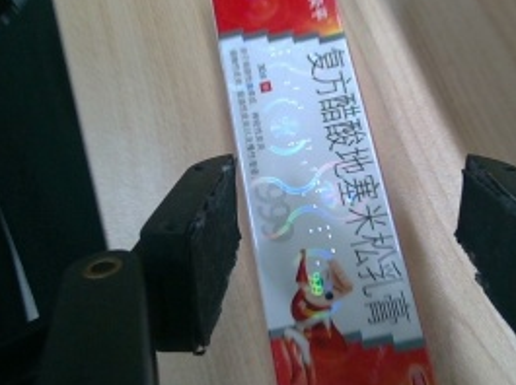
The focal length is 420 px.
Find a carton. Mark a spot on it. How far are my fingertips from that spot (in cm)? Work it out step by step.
Where the fingertips would meet: pixel (346, 185), depth ≈ 11.2 cm
Carton: pixel (306, 94), depth ≈ 12.6 cm
Forward = object depth - fingertip depth = 12.6 - 11.2 = 1.4 cm
Right of the fingertips ≈ -1.1 cm
Down from the fingertips ≈ -2.6 cm
Distance = sqrt(forward^2 + right^2 + down^2) = sqrt(1.4^2 + (-1.1)^2 + (-2.6)^2) = 3.2 cm
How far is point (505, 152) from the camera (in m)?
0.141
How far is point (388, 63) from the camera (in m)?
0.153
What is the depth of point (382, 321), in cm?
10.9
